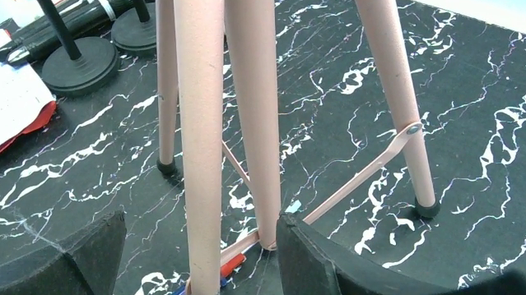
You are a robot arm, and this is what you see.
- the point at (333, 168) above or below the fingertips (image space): Above.
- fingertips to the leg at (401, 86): 12.4 cm.
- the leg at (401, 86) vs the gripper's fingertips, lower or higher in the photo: Higher.
